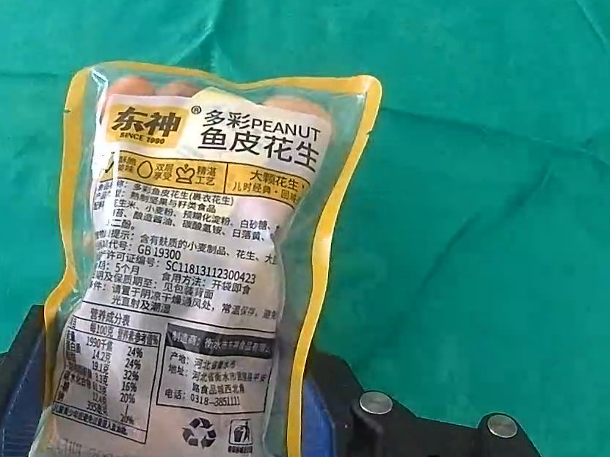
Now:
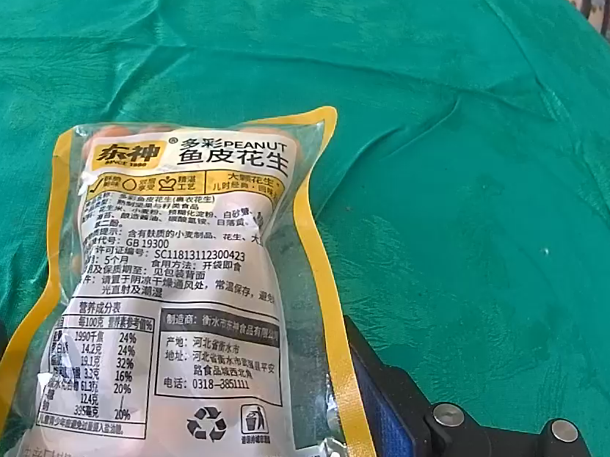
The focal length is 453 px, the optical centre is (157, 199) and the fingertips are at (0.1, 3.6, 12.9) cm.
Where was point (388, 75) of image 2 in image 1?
[479, 130]
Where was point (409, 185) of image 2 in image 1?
[489, 286]
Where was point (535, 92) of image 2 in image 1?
out of view
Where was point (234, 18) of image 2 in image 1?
[302, 43]
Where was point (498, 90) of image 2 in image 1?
[594, 142]
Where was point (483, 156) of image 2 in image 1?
[573, 240]
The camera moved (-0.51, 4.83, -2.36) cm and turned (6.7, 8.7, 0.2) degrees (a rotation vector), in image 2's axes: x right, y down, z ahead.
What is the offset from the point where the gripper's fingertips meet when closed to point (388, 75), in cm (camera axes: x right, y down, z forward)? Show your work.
Match in image 1: (479, 130)
Lens distortion: significant, but it mostly cancels in the depth
Without the rotation = (479, 130) rotated by (-6.7, -8.7, -0.2) degrees = (382, 186)
Parallax in y = 186 - 75 = 111 px
Pixels from centre = 186 - 199 = -13 px
Depth = (focal length * move down - pixels from centre * move ahead) / parallax = (453 * 4.83 - (-13) * (-2.36)) / 111 = (2187.99 - 30.68) / 111 = 2157.31 / 111 = 19.4 cm
Right of the camera: about 11.2 cm
Down from the camera: about -6.1 cm
Offset = (right, down, depth) - fingertips = (11.2, -6.1, 19.4) - (0.1, 3.6, 12.9) = (11.1, -9.7, 6.5) cm
Between the fingers? no
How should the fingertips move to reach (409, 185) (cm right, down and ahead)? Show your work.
Match in image 1: (489, 286)
Lens distortion: too large to triangulate
Estimated depth: about 15.0 cm
Right of the camera: about 9.4 cm
Down from the camera: about -0.5 cm
Offset = (right, down, depth) - fingertips = (9.4, -0.5, 15.0) - (0.1, 3.6, 12.9) = (9.3, -4.1, 2.1) cm
Between the fingers? no
